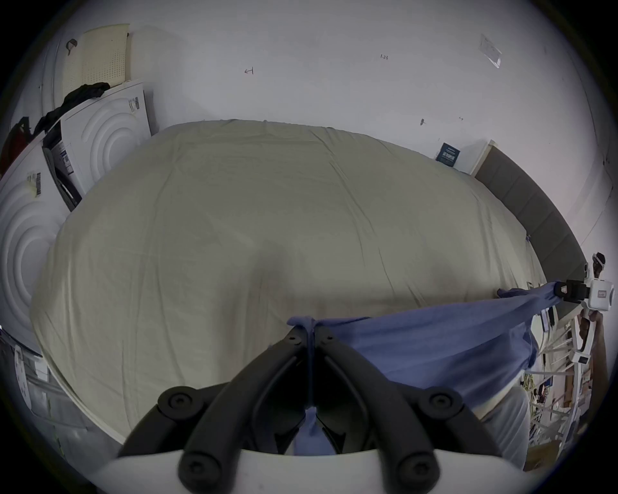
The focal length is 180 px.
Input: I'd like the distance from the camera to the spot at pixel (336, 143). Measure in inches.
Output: 24.1 in
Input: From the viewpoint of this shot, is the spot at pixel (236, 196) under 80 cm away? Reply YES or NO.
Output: YES
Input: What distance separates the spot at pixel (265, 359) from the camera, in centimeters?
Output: 7.0 cm
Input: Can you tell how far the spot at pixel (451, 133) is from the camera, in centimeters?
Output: 79.2 cm
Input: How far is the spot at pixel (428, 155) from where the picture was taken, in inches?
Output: 37.1 in
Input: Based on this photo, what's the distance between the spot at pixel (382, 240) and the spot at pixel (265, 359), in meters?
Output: 0.304 m
